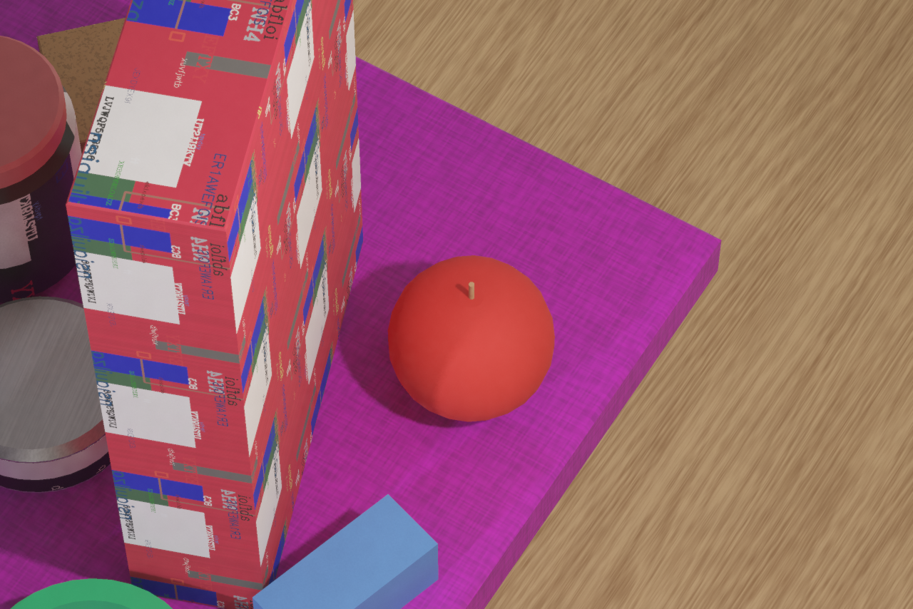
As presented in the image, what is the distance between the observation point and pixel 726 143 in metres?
2.669

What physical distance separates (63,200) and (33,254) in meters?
0.030

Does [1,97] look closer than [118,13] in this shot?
Yes

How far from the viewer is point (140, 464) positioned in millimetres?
1361

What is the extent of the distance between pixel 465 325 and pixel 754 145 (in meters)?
1.243

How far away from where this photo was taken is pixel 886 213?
263.4 cm

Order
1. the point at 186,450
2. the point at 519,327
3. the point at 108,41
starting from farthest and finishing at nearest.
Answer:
the point at 108,41
the point at 519,327
the point at 186,450

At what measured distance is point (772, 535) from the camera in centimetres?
248.0

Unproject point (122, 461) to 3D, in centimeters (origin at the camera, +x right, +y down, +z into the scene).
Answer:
(-13.4, 6.3, 136.2)

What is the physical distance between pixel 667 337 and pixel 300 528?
201mm

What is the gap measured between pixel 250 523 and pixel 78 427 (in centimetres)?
11.7

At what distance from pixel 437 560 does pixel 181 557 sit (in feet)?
0.363

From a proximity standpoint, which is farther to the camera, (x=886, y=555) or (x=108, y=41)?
(x=886, y=555)

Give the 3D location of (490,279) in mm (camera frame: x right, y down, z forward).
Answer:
(15, -11, 1468)

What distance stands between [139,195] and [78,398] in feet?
0.911

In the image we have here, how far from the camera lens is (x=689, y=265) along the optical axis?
61.04 inches

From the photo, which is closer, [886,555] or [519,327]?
[519,327]

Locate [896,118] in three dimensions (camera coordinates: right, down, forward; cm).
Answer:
(34.9, -14.7, 268.2)

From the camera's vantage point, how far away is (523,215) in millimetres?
1565

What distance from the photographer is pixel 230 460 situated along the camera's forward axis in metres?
1.343

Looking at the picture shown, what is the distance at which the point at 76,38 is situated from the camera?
5.220 feet

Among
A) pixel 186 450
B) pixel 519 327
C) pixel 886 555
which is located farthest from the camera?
pixel 886 555

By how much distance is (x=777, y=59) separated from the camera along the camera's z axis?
2714mm
